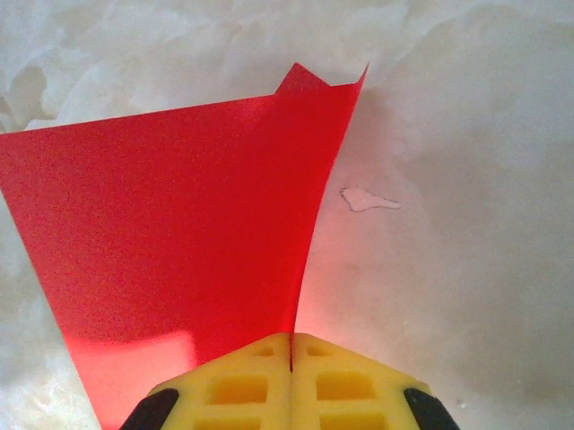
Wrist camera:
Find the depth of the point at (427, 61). 9.1 cm
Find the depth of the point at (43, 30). 15.0 cm
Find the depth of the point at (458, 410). 9.4 cm
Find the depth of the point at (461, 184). 9.0 cm
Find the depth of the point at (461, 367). 9.3 cm
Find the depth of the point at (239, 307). 11.4 cm
